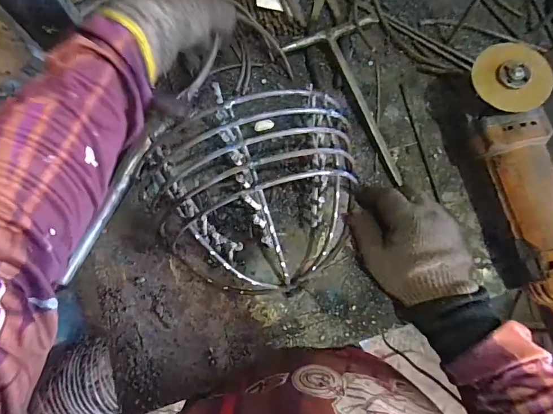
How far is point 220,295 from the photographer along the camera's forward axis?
404 mm

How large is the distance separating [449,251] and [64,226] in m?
0.336

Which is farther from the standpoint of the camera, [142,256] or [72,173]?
[142,256]

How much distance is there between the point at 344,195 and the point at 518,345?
20.8 cm

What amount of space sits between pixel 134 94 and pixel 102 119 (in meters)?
0.037

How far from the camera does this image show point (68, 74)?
243 millimetres

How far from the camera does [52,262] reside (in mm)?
250

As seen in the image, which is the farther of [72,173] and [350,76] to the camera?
[350,76]

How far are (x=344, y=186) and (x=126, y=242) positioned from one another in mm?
263

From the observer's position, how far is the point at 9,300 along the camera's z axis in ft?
0.674

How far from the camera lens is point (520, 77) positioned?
1.177 feet

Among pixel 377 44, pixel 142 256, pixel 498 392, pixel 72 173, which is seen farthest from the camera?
pixel 377 44

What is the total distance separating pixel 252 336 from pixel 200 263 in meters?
0.096

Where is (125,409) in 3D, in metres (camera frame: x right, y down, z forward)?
(-0.153, 0.204, 0.370)

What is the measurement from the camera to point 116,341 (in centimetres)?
38.6

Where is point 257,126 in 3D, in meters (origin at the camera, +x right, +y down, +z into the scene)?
(-0.024, -0.100, 0.440)

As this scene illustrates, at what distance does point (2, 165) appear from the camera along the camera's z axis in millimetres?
208

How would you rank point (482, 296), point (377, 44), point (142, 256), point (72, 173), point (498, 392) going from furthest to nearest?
point (377, 44)
point (142, 256)
point (482, 296)
point (498, 392)
point (72, 173)

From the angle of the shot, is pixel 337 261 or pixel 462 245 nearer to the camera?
pixel 462 245

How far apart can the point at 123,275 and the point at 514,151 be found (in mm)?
428

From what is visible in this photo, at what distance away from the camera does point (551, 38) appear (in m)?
0.454

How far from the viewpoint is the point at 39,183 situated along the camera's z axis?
22.5 cm

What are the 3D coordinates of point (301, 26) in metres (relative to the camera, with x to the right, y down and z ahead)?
(0.032, -0.238, 0.464)
